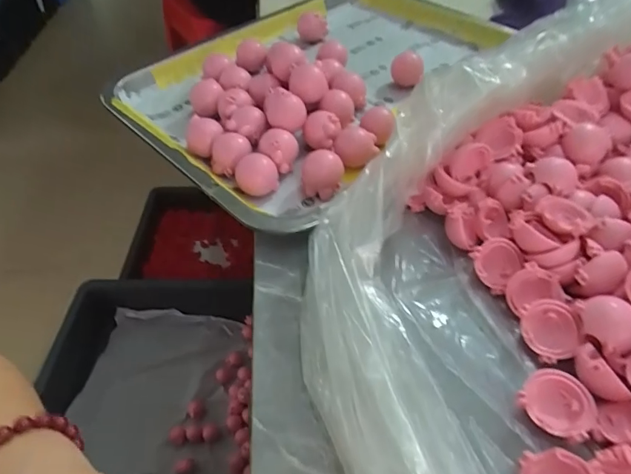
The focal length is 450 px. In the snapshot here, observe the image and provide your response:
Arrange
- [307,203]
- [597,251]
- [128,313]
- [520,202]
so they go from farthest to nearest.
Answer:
[128,313] > [307,203] > [520,202] > [597,251]

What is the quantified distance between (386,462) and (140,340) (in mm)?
851

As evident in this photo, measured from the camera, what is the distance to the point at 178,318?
0.967 m

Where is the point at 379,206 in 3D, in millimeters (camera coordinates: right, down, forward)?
(38, -18, 263)

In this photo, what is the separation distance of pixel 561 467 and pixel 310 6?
47.9cm

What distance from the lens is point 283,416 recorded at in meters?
0.219

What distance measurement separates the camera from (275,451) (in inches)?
8.24

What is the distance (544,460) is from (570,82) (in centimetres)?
27.6

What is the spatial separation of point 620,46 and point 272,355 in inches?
14.16

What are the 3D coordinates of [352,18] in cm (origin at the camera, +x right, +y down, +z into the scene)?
(4.3, -25.8, 53.0)

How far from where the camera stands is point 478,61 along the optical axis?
29.6 centimetres

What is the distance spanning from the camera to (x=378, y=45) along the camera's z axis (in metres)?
0.481

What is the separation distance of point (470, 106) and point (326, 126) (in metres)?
0.101

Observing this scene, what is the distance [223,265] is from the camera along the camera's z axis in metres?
1.242

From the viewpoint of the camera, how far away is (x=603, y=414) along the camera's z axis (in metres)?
0.213

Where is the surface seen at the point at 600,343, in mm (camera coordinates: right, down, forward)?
(139, 52, 219)

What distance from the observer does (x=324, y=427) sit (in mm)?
215

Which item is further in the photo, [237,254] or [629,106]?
[237,254]

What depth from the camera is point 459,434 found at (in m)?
0.210

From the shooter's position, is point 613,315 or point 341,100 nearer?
point 613,315

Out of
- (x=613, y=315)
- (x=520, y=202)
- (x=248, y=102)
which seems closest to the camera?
(x=613, y=315)

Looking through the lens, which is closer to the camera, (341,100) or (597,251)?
(597,251)

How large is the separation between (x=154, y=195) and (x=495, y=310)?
1130mm
